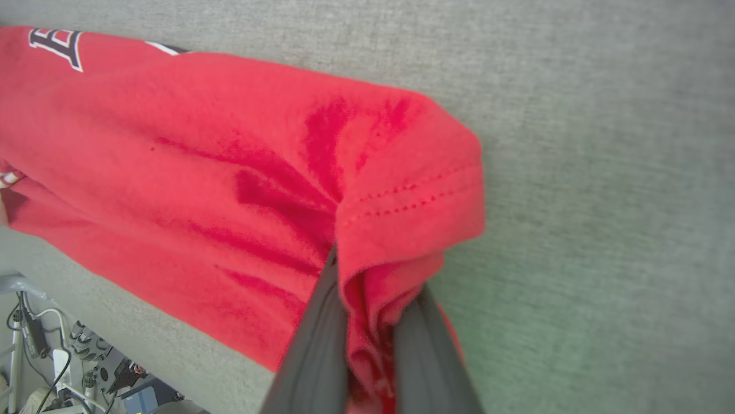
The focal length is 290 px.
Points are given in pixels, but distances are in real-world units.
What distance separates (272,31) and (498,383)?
168mm

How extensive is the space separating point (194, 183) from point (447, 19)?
0.126 metres

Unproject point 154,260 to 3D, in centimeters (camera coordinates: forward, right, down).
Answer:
(16.1, -12.1, 3.0)

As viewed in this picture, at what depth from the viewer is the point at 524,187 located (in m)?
0.096

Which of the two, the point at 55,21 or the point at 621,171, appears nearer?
the point at 621,171

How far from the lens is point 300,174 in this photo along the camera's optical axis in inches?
4.61

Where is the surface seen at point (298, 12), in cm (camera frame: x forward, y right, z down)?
(11.8, -2.9, -8.1)

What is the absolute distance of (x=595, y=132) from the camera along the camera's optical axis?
89 millimetres

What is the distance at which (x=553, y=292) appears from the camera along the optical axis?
0.096m

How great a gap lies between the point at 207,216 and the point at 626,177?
166 millimetres

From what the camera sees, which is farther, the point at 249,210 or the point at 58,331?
the point at 58,331

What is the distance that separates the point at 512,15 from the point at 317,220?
10.1 cm

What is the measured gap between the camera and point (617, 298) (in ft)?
0.297

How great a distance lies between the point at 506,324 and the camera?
102mm

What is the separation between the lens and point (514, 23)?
0.310 ft

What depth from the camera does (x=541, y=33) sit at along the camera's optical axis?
92 mm

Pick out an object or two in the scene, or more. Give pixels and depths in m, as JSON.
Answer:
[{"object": "shirt", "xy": [227, 160], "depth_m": 0.130}, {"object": "table", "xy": [582, 172], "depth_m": 0.091}]
